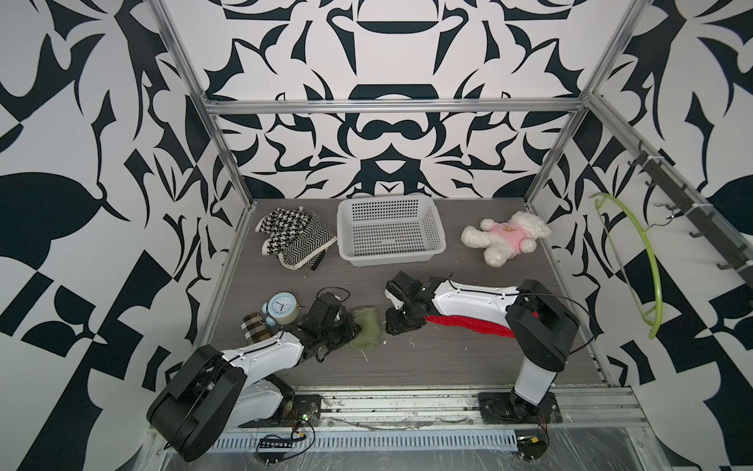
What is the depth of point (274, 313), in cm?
86.9
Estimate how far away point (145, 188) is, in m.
0.721
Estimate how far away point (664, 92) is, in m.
0.704
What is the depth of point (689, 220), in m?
0.610
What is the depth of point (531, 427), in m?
0.739
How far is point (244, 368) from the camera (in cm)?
46.9
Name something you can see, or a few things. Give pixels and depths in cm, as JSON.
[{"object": "black white houndstooth scarf", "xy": [297, 236], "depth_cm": 96.7}, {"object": "white slotted cable duct", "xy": [247, 442], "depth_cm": 71.4}, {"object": "white plastic basket", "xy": [373, 229], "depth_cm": 112.0}, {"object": "white teddy bear pink shirt", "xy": [501, 241], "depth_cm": 100.6}, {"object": "green clothes hanger", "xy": [645, 316], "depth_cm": 68.6}]
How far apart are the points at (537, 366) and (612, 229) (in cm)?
56.9
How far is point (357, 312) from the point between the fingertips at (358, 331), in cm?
6.4
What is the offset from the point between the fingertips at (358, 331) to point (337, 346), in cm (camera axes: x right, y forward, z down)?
-4.9, -8.7, 1.2
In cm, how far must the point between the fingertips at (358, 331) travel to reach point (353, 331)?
11.1
